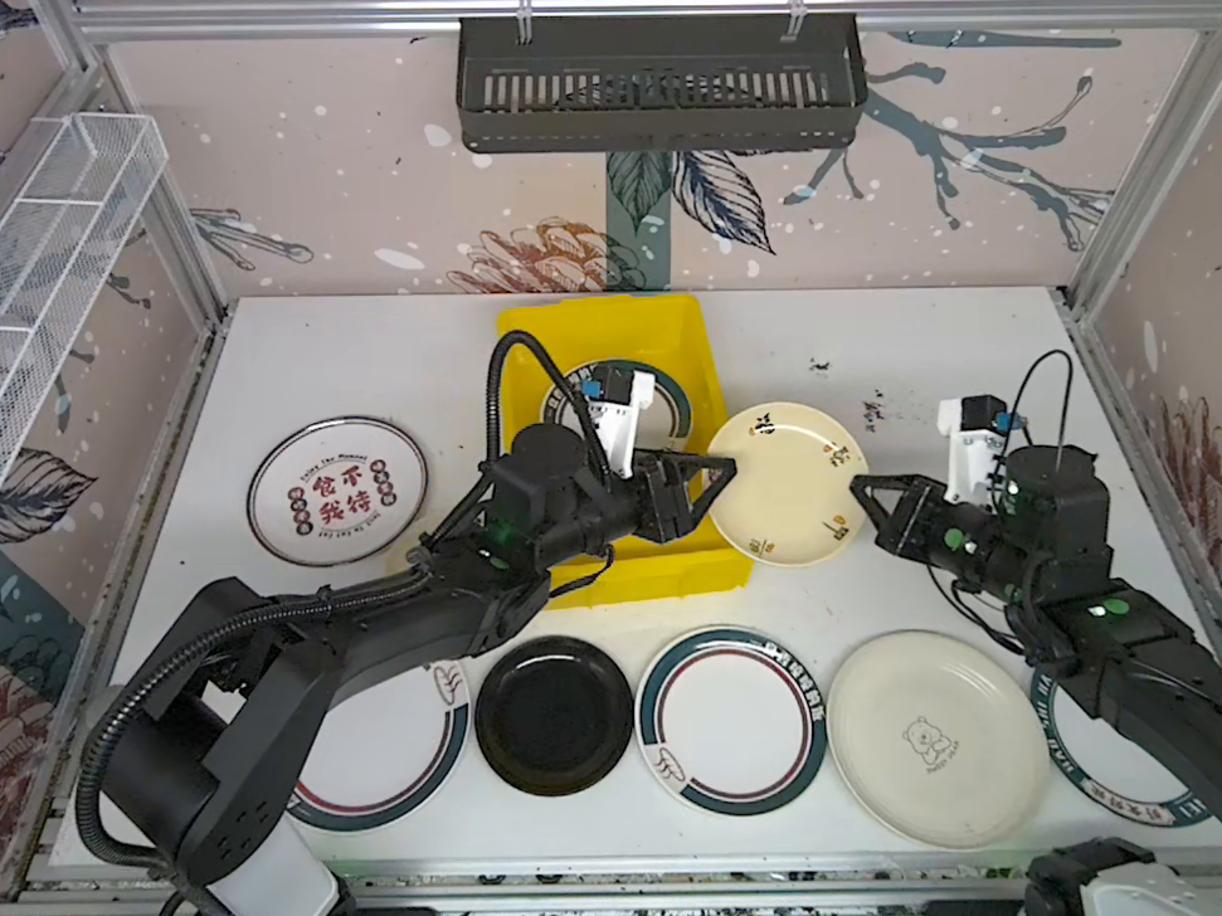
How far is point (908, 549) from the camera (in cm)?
73.1
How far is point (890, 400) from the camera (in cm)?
113.5
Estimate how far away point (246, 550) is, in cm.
99.6
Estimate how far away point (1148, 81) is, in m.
1.05
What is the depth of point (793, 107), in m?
0.96
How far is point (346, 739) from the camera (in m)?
0.86
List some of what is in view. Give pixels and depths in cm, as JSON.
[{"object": "large cream plate", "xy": [939, 734], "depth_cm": 86.3}, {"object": "white plate green rim", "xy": [730, 720], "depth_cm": 86.5}, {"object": "black hanging wire basket", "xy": [566, 82], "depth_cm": 97.6}, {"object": "black round plate", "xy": [554, 715], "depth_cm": 86.5}]
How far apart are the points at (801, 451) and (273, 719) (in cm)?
53.6
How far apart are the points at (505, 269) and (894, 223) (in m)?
0.53
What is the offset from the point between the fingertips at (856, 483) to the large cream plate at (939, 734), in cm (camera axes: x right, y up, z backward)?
8.7, -24.0, -3.1
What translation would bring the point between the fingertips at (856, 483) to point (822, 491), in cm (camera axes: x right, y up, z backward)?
-2.9, -0.8, -0.9
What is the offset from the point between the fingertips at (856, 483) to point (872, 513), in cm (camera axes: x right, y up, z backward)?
0.4, -2.2, 3.7
